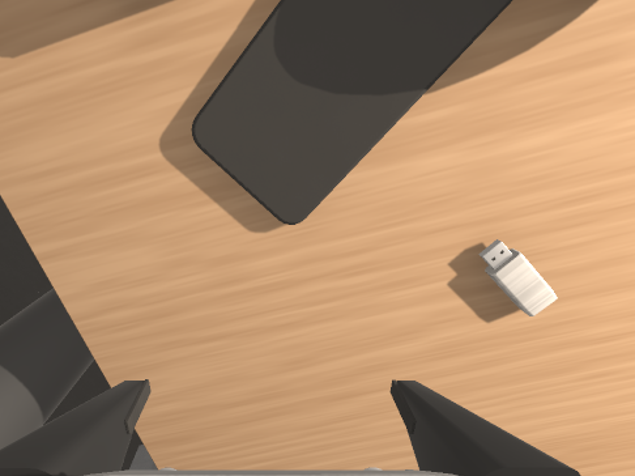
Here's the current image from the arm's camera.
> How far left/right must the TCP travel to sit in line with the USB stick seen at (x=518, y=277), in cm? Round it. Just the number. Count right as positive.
14
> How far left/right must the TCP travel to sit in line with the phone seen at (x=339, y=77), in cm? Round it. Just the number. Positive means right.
3
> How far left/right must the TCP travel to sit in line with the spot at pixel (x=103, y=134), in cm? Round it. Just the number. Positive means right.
-8
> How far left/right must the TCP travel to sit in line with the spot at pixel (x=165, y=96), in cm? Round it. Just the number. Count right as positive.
-5
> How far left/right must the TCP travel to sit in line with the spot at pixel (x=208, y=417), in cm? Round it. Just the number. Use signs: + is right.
-5
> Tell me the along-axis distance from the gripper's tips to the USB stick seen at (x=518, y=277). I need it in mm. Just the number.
91
